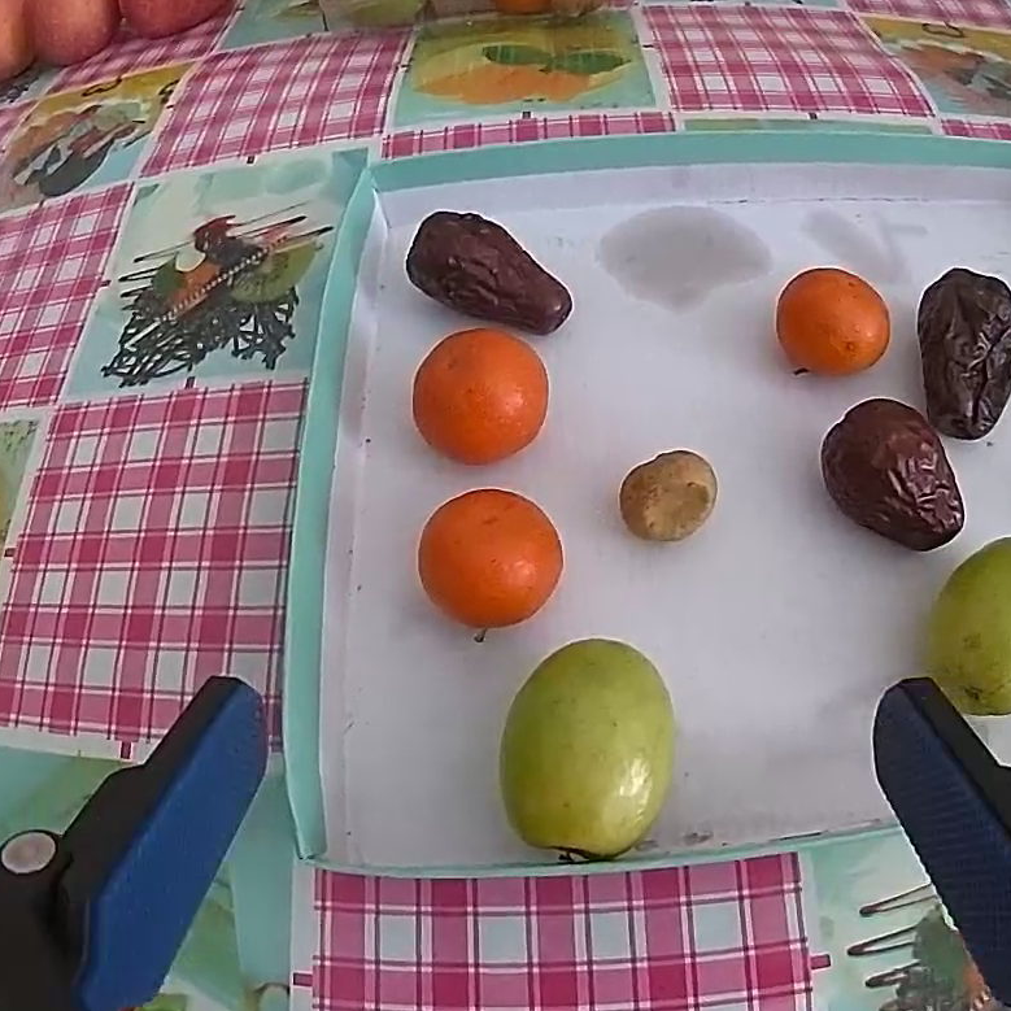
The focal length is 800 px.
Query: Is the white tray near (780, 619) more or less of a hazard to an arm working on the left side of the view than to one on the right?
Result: less
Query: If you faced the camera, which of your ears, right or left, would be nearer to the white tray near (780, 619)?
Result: left
